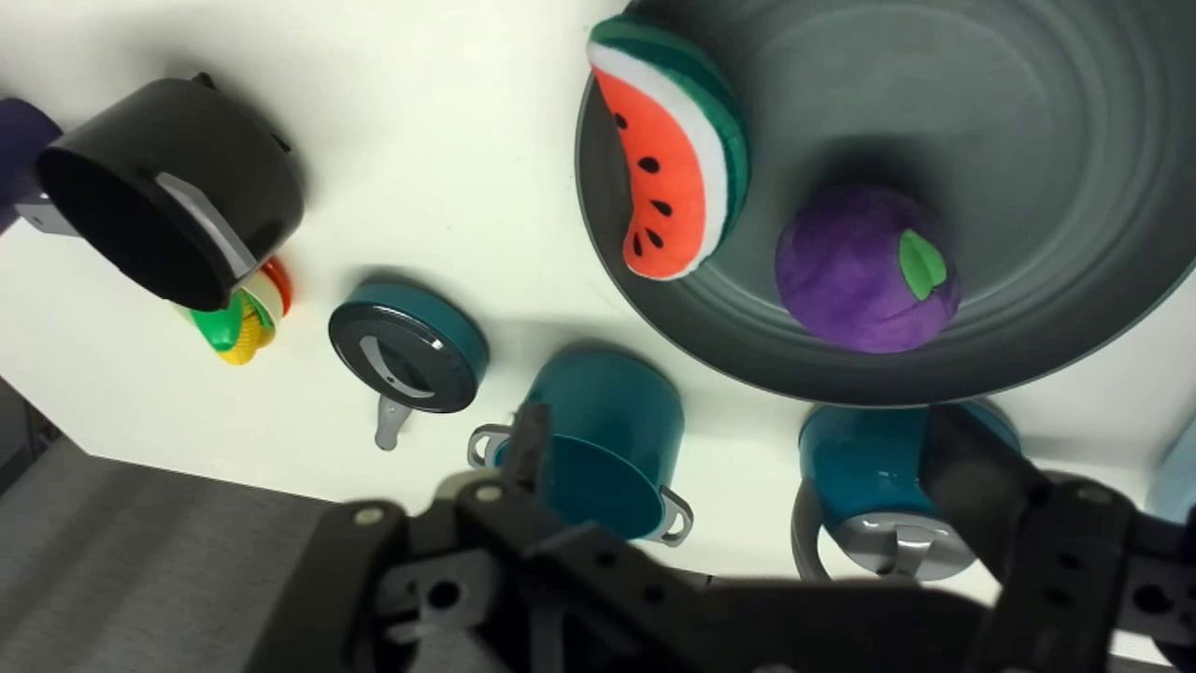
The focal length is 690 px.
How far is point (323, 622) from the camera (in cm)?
8.6
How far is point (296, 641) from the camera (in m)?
0.084
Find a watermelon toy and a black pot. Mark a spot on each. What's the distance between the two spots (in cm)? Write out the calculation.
Watermelon toy: at (666, 92), depth ≈ 24.3 cm
Black pot: at (168, 178), depth ≈ 33.5 cm
Difference in the image plane ≈ 23.4 cm
Depth difference = 33.5 - 24.3 = 9.2 cm
Total distance = √(difference in the image plane² + depth difference²) = √(23.4² + 9.2²) = 25.1 cm
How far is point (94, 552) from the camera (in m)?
1.461
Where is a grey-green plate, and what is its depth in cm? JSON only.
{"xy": [1003, 106], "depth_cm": 26.7}
